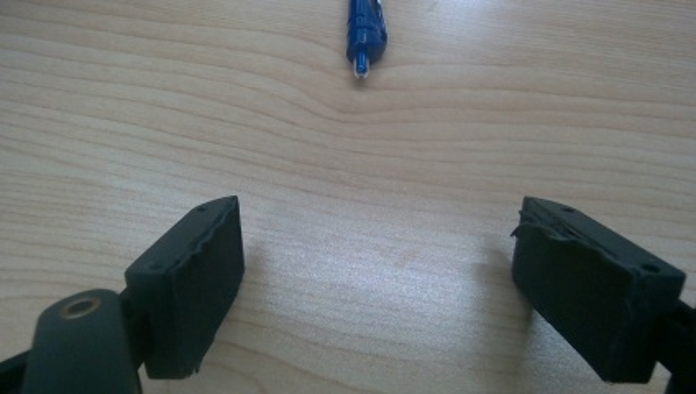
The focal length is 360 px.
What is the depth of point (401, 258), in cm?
10.6
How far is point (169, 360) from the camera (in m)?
0.063
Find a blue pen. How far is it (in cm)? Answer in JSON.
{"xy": [366, 18], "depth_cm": 14.5}
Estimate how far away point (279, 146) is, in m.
0.125
